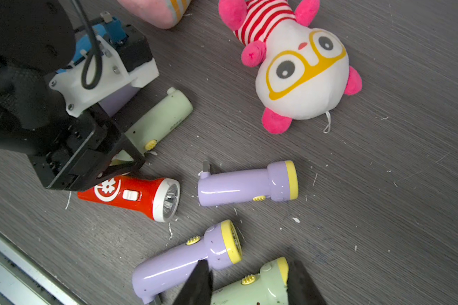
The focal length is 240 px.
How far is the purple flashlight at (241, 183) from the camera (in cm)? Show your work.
Physical span ≈ 11.7 cm
Edges: (198, 184), (297, 182)
Span in the image = √((297 - 198)² + (184 - 182)²) = 99 px
Distance from the camera = focal length × physical span / span in the image = 240 × 11.7 / 99 = 28.4 cm
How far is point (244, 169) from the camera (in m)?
0.317
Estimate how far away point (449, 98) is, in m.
0.349
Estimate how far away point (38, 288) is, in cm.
28.4
